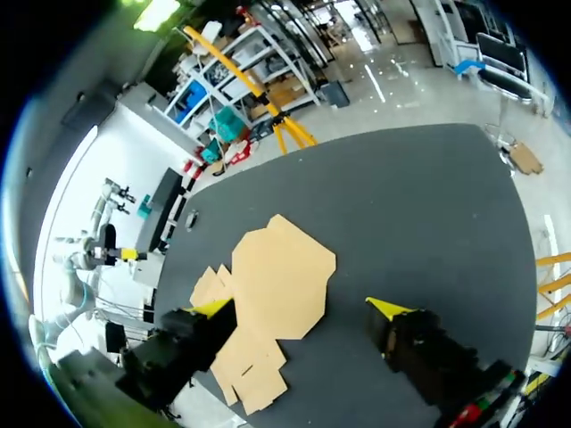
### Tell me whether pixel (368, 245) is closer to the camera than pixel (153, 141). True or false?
true

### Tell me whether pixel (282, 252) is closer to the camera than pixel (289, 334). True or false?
false

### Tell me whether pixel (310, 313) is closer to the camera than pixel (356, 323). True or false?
false

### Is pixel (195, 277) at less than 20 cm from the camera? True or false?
false

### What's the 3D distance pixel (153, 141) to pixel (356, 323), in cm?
395.5

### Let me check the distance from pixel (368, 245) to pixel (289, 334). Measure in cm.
19.3

